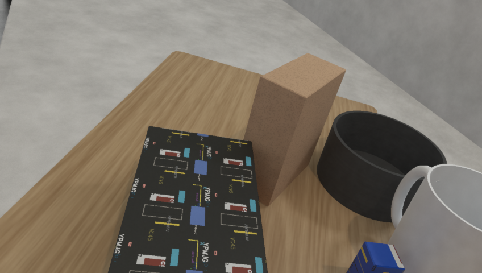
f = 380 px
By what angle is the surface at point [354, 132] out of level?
~88°

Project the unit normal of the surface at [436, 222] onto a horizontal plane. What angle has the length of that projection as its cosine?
~1°

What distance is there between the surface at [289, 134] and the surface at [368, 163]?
~92 mm

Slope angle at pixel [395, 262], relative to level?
~0°

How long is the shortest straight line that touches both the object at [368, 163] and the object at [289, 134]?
~9 mm

